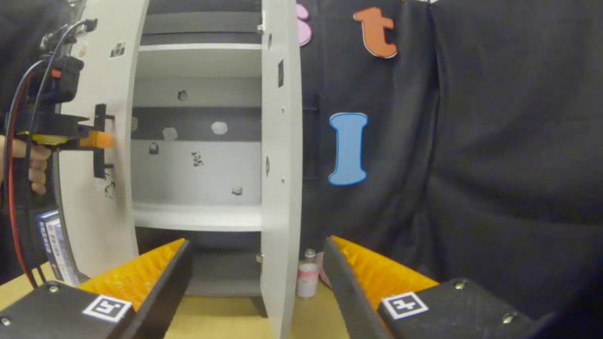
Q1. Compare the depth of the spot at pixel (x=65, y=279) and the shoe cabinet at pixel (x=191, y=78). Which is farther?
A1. I'd go with the shoe cabinet at pixel (x=191, y=78).

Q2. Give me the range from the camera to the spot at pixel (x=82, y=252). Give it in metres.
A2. It's roughly 0.412 metres from the lens.

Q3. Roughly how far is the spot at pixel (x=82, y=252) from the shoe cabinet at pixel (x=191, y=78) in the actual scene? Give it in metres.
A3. Somewhere around 0.679 metres.

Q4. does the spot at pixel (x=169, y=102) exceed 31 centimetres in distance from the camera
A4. Yes

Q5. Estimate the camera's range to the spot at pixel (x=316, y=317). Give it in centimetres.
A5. It's roughly 66.3 centimetres from the lens.

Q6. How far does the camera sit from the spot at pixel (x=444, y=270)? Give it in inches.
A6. Somewhere near 39.3 inches.

